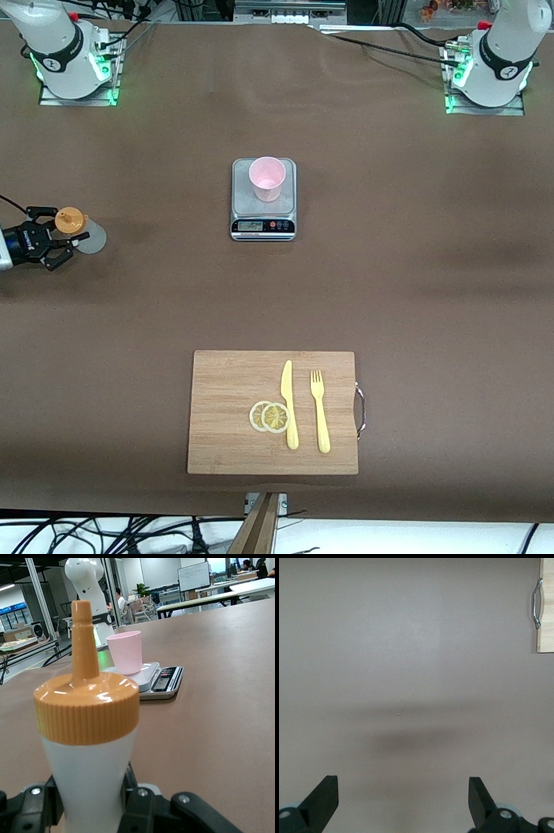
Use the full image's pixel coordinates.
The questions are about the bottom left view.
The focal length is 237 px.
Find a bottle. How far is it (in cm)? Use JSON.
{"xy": [89, 747], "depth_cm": 8.8}
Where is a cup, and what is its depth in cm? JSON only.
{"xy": [125, 651], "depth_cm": 48.7}
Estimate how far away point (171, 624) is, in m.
1.299
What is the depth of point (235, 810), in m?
0.210
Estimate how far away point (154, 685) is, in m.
0.474
